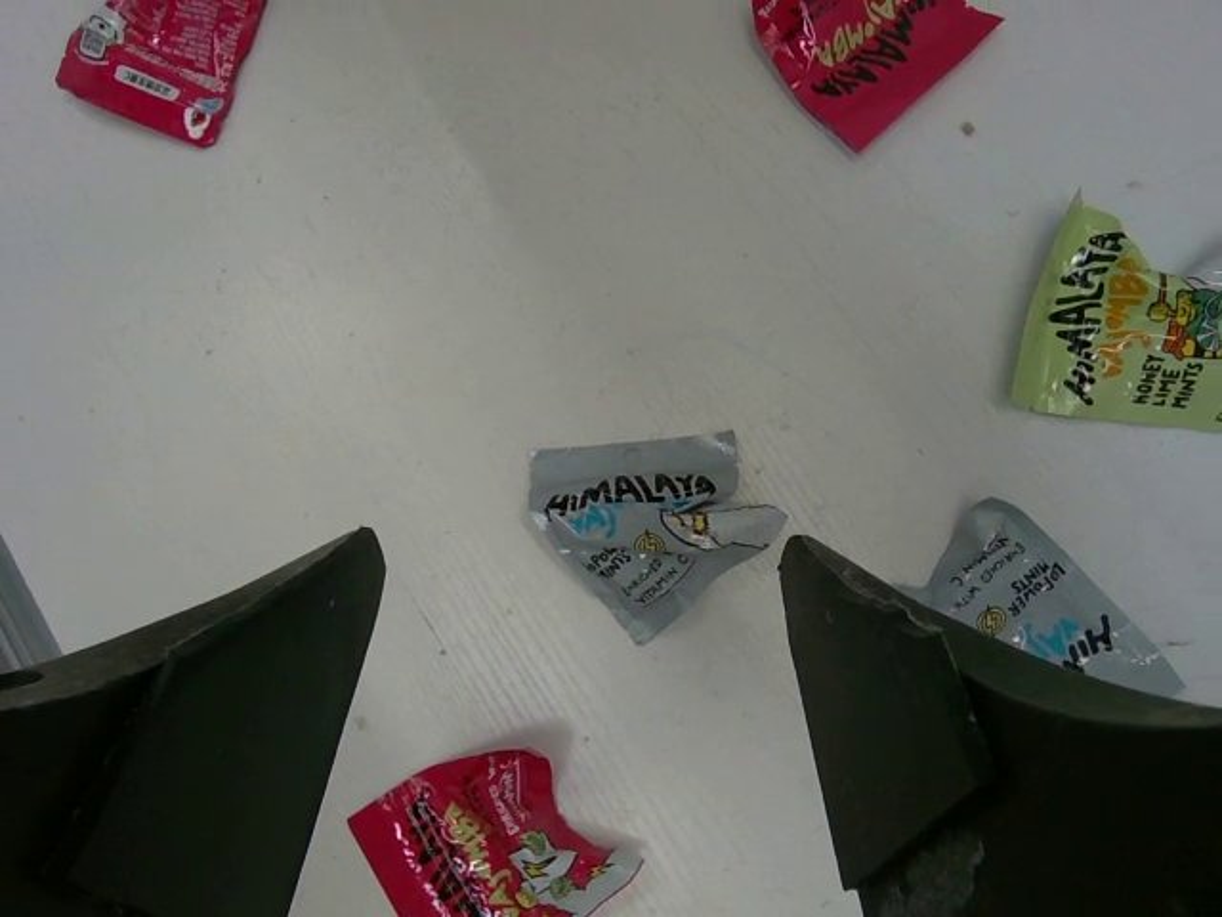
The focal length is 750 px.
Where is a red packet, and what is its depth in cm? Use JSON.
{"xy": [854, 58], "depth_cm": 33.8}
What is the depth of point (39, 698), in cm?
6.7
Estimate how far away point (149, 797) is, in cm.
7.6
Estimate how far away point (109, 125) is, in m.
0.38
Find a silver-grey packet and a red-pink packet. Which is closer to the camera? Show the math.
Silver-grey packet: at (638, 516), depth ~ 29.8 cm
Red-pink packet: at (155, 62), depth ~ 37.0 cm
Compare the depths: 29.8 < 37.0
Closer: silver-grey packet
